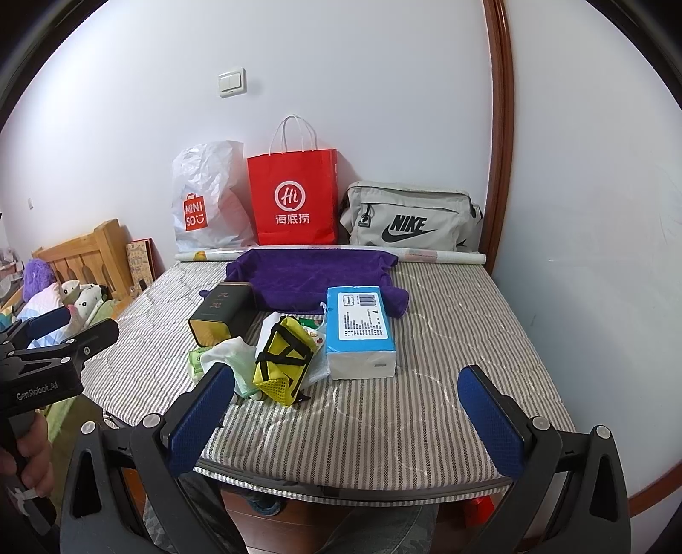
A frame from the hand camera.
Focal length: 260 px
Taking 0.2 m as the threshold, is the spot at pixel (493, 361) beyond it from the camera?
Yes.
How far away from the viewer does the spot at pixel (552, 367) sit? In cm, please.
About 45 cm.
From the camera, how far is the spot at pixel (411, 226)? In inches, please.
About 25 in.
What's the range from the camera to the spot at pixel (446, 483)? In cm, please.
About 21 cm.
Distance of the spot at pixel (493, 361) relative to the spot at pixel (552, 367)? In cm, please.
About 26 cm.
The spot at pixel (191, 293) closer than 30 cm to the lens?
No.
